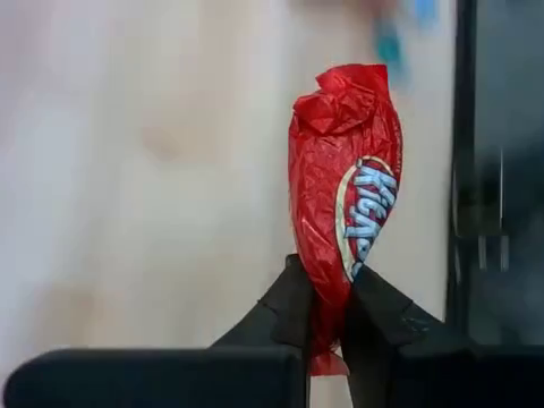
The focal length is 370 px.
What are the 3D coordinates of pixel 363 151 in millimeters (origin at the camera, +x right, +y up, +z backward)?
(22, 13, -87)

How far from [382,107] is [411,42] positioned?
232 mm

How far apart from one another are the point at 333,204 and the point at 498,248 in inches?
9.62

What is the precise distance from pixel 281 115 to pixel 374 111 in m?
0.17

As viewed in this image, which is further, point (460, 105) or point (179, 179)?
point (460, 105)

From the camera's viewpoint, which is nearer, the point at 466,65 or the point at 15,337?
the point at 15,337

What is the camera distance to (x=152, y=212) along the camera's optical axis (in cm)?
23.3

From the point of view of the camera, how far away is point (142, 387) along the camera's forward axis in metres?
0.04

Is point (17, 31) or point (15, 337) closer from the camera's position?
point (15, 337)

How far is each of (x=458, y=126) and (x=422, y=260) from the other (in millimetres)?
109

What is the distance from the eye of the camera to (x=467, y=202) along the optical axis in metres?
0.27

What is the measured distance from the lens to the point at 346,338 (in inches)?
3.23

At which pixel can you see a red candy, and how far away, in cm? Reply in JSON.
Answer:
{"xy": [347, 194], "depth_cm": 8.5}

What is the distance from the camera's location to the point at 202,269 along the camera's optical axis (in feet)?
0.76

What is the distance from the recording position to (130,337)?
0.22 meters

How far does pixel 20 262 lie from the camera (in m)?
0.22

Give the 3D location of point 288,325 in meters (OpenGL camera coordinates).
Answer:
(0.003, -0.022, -0.065)

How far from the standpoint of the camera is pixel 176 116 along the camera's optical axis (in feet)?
0.80
